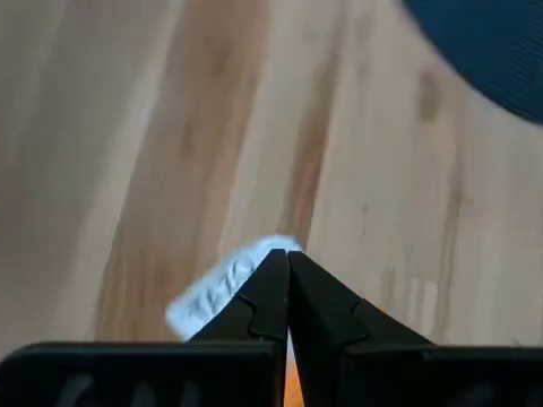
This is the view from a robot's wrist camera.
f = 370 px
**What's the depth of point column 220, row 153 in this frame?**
About 179 millimetres.

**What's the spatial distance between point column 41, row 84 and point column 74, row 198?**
About 51 millimetres apart.

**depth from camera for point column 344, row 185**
It's roughly 206 millimetres from the lens.

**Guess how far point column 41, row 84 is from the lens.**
About 152 millimetres.

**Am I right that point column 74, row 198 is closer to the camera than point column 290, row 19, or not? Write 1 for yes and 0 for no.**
1

